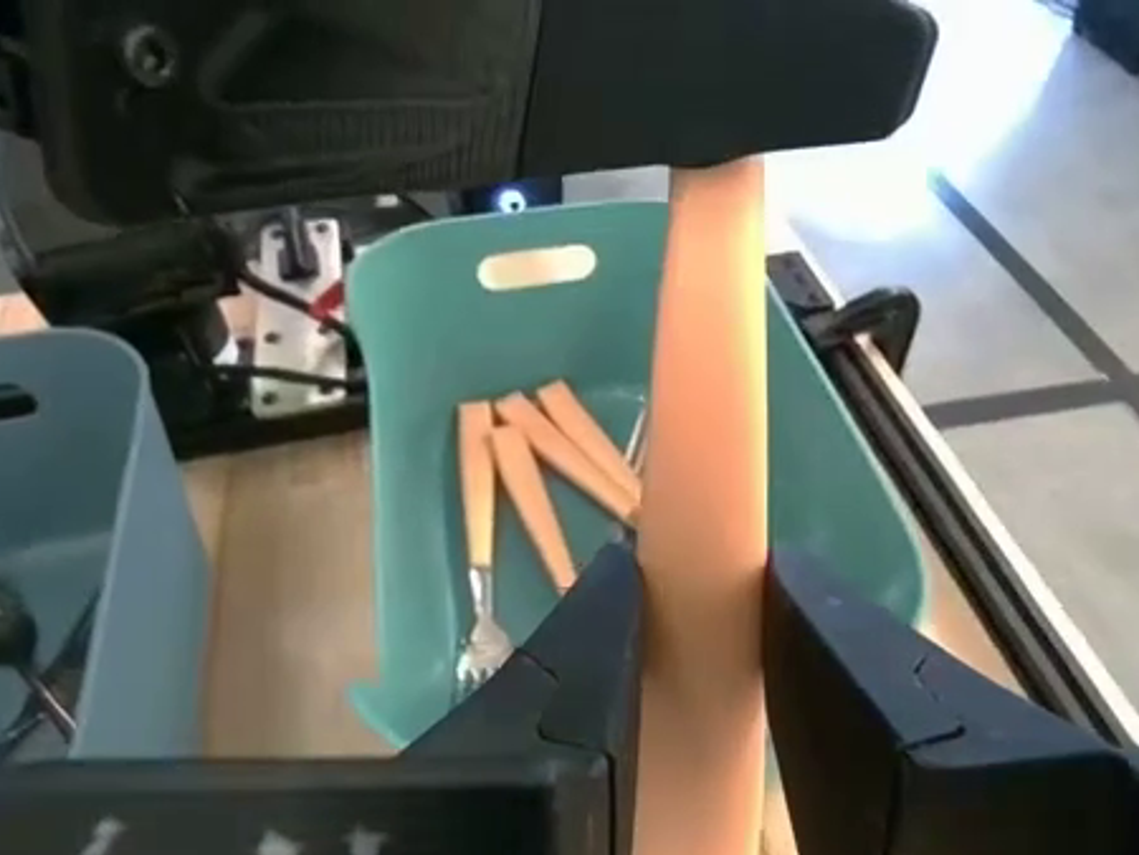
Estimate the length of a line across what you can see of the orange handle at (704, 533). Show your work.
True span: about 1.5 cm
Edges: (638, 532), (765, 534)
Span in the image = sqrt((765 - 638)^2 + (534 - 532)^2) = 127 px
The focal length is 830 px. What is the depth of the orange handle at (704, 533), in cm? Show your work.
Depth = focal length * true span / span in the image = 830 * 1.5 / 127 = 9.8 cm
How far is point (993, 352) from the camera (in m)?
1.840
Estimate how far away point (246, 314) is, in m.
0.505
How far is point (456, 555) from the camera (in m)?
0.408
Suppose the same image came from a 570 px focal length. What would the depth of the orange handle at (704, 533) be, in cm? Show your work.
Depth = focal length * true span / span in the image = 570 * 1.5 / 127 = 6.7 cm
